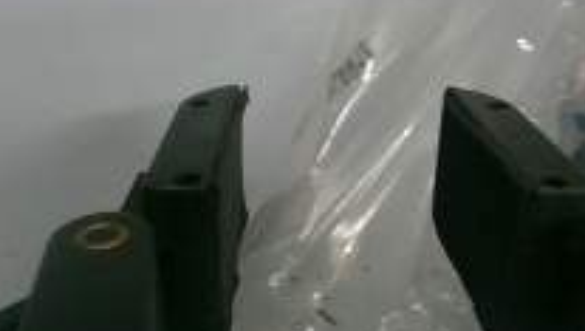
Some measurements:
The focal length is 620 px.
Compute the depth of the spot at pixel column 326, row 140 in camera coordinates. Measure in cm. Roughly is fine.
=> 12
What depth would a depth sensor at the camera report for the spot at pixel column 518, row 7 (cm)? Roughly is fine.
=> 15
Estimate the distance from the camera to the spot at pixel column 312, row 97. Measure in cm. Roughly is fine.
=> 13
